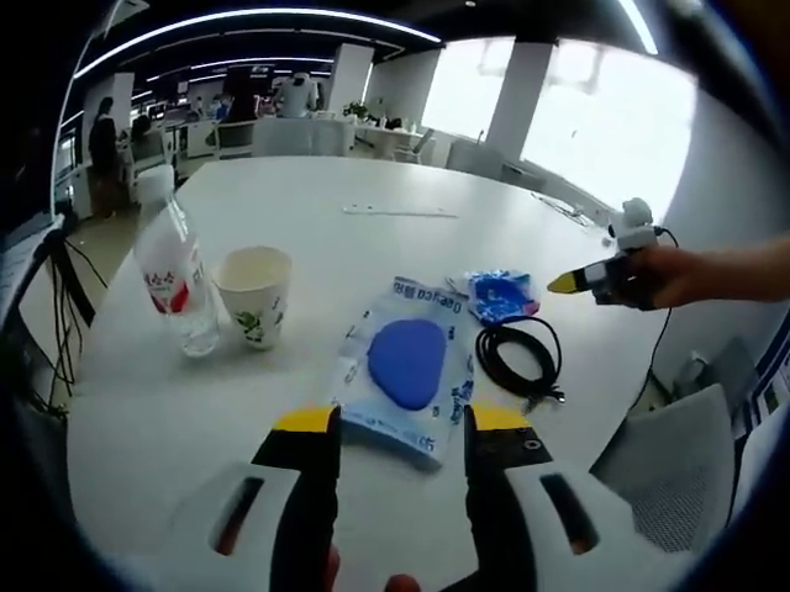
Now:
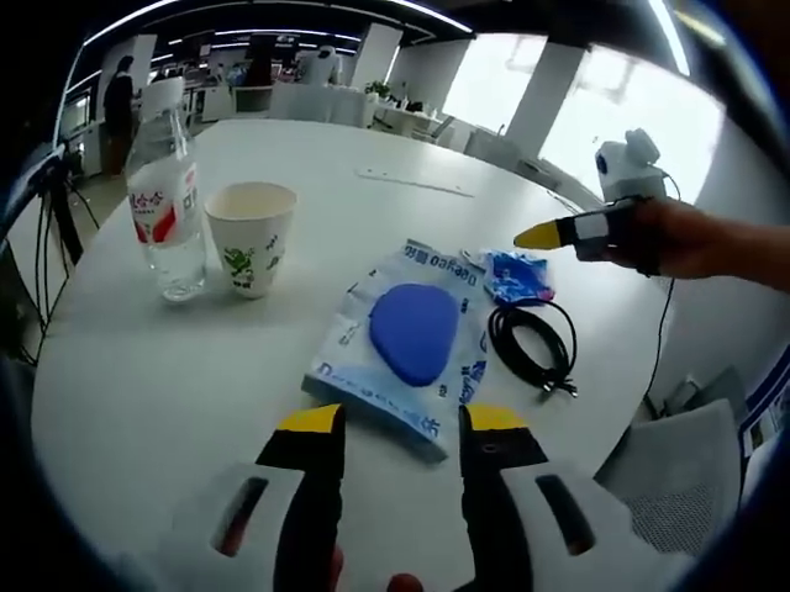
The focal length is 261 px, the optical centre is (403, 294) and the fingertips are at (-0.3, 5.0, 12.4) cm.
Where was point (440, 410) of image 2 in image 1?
[434, 428]
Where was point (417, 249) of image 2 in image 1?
[405, 285]
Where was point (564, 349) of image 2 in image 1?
[551, 359]
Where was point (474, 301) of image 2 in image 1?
[460, 327]
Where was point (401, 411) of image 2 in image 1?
[400, 433]
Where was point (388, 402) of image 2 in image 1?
[389, 426]
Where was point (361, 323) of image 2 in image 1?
[360, 361]
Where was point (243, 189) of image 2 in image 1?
[244, 255]
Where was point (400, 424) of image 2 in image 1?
[400, 444]
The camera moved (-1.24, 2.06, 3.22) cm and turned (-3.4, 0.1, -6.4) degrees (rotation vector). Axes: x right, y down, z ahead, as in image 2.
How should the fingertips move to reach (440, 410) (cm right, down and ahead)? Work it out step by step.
Match in image 1: (434, 428)
Lens distortion: small
Without the rotation = (434, 428) rotated by (3.4, -0.1, 6.4) degrees = (419, 411)
Parallax in x = 419 - 440 = -21 px
Pixels from centre = 419 - 403 = 16 px
Depth = (focal length × move right - pixels from centre × move ahead) / parallax = (261 × (-1.24) - 16 × 3.22) / (-21) = (-323.64 - 51.52) / (-21) = -375.16 / (-21) = 17.9 cm
Right of the camera ≈ 2.7 cm
Down from the camera ≈ 8.6 cm
From the fingertips = (right, down, depth) - fingertips = (2.7, 8.6, 17.9) - (-0.3, 5.0, 12.4) = (3.0, 3.6, 5.5) cm
Would the fingertips close on that exact spot? no
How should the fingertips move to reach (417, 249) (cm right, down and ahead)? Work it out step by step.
Match in image 1: (405, 285)
Lens distortion: small
Without the rotation = (405, 285) rotated by (3.4, -0.1, 6.4) degrees = (406, 270)
Parallax in y = 270 - 249 = 21 px
Pixels from centre = 270 - 294 = -24 px
Depth = (focal length × move down - pixels from centre × move ahead) / parallax = (261 × 2.06 - (-24) × 3.22) / 21 = (537.66 - (-77.28)) / 21 = 614.94 / 21 = 29.3 cm
Right of the camera = (x - centre x) × depth / focal length = (417 - 403) × 29.3 / 261 = 1.6 cm
Down from the camera = (y - centre y) × depth / focal length = (249 - 294) × 29.3 / 261 = -5.1 cm
From the fingertips = (right, down, depth) - fingertips = (1.6, -5.1, 29.3) - (-0.3, 5.0, 12.4) = (1.9, -10.1, 16.9) cm
Would the fingertips close on that exact spot? no
